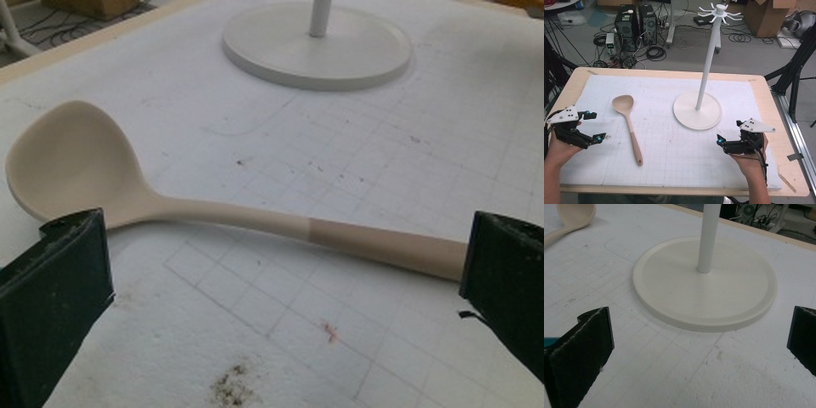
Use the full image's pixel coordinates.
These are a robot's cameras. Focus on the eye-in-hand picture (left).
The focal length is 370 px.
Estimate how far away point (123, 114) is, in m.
0.313
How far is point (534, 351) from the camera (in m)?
0.071
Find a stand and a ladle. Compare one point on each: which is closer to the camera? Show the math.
Stand: at (318, 51), depth: about 38.3 cm
Ladle: at (143, 193), depth: about 23.6 cm
Depths: 23.6 < 38.3
Answer: ladle
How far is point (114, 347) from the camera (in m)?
0.177
